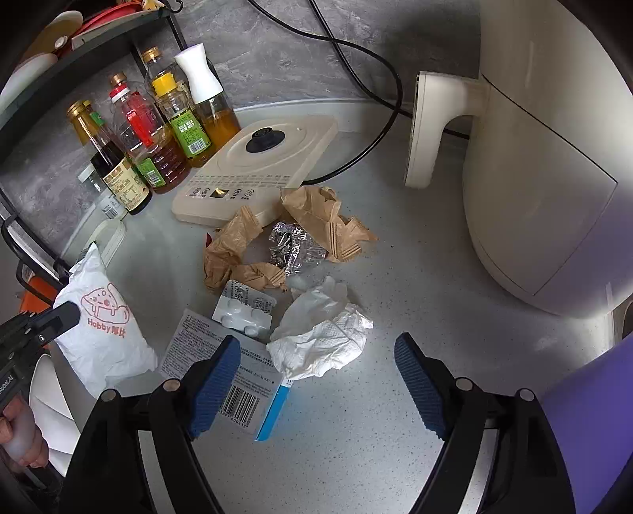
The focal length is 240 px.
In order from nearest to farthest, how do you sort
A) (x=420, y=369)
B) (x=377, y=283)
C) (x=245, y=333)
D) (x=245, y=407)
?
(x=420, y=369), (x=245, y=407), (x=245, y=333), (x=377, y=283)

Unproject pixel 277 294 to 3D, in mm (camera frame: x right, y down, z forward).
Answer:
(-32, 19, 198)

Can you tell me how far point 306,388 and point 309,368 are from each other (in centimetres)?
2.9

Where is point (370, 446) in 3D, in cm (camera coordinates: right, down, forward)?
(3.5, 11.4, 12.5)

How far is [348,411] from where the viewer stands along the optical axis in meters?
0.141

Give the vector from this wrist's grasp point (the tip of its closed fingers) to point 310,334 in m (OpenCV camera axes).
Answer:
(-0.005, 0.002, 0.014)

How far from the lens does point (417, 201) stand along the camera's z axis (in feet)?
0.726

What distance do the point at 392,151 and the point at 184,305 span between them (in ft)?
0.981

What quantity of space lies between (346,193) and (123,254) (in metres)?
0.337

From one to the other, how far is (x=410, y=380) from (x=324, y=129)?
0.991 feet

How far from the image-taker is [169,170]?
0.322m

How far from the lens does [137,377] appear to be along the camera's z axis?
179mm

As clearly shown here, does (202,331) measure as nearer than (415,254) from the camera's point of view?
Yes

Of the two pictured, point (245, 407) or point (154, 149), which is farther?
point (154, 149)

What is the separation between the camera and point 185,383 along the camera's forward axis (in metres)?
0.072

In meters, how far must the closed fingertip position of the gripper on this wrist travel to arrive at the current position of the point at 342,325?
0.025

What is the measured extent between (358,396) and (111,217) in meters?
0.494

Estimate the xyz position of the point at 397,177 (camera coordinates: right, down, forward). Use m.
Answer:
(0.089, -0.104, 0.245)

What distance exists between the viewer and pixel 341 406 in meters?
0.143

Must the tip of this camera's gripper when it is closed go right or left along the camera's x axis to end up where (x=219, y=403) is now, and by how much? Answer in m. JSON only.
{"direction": "left", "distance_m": 0.040}

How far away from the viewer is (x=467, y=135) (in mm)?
232

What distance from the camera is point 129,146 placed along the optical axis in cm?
26.3

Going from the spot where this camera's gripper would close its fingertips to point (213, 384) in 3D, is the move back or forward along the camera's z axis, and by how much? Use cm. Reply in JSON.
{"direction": "back", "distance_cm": 5.0}

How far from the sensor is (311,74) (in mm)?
265

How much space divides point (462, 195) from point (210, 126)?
38.0 centimetres

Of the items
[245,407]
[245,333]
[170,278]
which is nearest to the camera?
[245,407]

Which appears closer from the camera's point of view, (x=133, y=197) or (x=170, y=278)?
(x=170, y=278)
